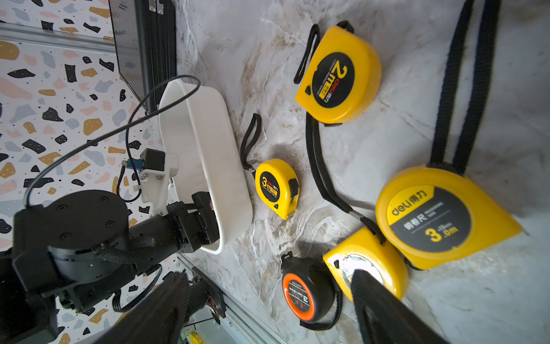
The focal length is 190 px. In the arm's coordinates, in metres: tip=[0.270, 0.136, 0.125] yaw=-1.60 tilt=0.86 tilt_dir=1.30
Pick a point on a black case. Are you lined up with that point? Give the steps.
Black case: at (144, 30)
Going straight down, the gripper lands at: (365, 212)
Offset right in the picture ≈ -0.388 m
Offset up in the picture ≈ 0.203 m
Picture right, in the arm's axes = (cos(yaw), sin(yaw)) = (cos(-1.60), sin(-1.60)) = (-0.029, -1.000)
Picture up, in the arm's axes = (-sin(yaw), cos(yaw)) = (1.000, -0.029)
Move = offset right × picture right + offset up × picture up = -0.388 × (-0.029, -1.000) + 0.203 × (1.000, -0.029) = (0.214, 0.382) m
Target = tip + move = (0.270, 0.136) + (0.214, 0.382) = (0.484, 0.518) m
Distance to move = √(0.214² + 0.382²) = 0.438 m
Lined up (within 0.02 m)? 0.438 ≥ 0.02, so no
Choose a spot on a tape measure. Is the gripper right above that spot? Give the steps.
Tape measure: at (276, 179)
Going straight down, the gripper lands at: (365, 212)
Offset right in the picture ≈ -0.086 m
Offset up in the picture ≈ 0.009 m
Picture right, in the arm's axes = (cos(yaw), sin(yaw)) = (cos(-1.60), sin(-1.60)) = (-0.029, -1.000)
Picture up, in the arm's axes = (-sin(yaw), cos(yaw)) = (1.000, -0.029)
Move = offset right × picture right + offset up × picture up = -0.086 × (-0.029, -1.000) + 0.009 × (1.000, -0.029) = (0.011, 0.086) m
Target = tip + move = (0.270, 0.136) + (0.011, 0.086) = (0.281, 0.222) m
Distance to move = √(0.011² + 0.086²) = 0.087 m
Lined up (within 0.02 m)? 0.087 ≥ 0.02, so no
